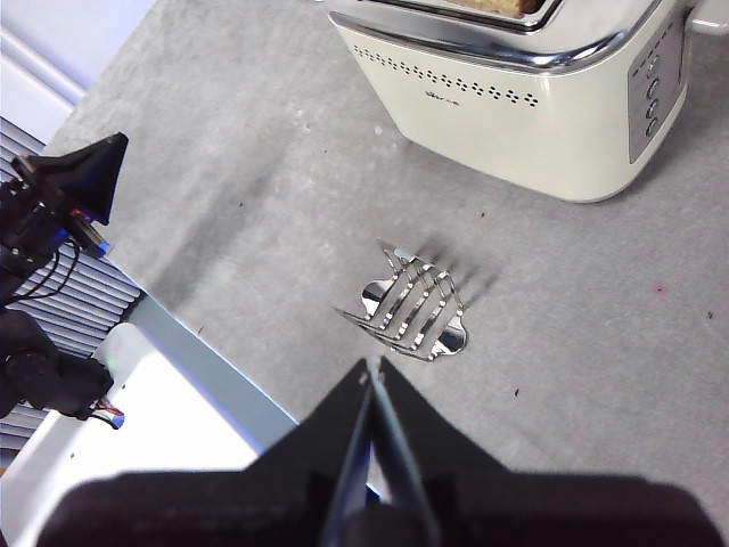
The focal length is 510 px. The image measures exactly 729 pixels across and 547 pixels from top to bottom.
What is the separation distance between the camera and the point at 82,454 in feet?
1.86

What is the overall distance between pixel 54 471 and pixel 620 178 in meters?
0.65

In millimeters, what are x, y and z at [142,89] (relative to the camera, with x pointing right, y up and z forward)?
(-353, 280, 791)

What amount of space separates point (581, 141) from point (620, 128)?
25 mm

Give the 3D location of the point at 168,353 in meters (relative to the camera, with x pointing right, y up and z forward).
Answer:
(-0.228, -0.091, 0.571)

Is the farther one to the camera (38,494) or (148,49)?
(148,49)

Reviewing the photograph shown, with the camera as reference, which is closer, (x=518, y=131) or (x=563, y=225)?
(x=518, y=131)

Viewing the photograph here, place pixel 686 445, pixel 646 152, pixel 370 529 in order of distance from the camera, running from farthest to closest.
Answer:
pixel 646 152 > pixel 686 445 > pixel 370 529

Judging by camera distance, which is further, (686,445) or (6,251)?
(6,251)

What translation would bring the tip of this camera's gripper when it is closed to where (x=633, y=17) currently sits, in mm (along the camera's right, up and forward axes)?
(141, 169, 158)

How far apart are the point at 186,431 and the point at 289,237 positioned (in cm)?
22.5

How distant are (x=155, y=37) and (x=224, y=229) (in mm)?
442

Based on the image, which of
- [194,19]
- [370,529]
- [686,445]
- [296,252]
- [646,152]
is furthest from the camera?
[194,19]

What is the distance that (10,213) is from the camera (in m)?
0.43

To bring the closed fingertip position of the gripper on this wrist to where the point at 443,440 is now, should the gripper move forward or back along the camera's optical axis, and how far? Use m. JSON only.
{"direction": "back", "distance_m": 0.035}

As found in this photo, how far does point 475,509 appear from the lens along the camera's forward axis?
2.10 inches

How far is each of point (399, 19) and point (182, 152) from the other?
438 millimetres

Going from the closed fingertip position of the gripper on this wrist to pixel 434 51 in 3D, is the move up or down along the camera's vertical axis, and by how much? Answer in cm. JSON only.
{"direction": "up", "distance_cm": 17.5}

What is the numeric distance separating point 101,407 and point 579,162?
1.778ft

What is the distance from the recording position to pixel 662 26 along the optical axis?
11.85 inches

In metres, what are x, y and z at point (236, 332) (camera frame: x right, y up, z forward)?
(-0.144, -0.064, 0.540)

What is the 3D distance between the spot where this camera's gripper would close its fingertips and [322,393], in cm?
36.2

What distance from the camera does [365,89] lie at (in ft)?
1.96

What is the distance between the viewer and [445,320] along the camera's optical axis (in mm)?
448

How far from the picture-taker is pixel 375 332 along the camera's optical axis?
472 mm

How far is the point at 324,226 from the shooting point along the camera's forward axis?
0.55 meters

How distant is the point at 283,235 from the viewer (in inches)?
22.22
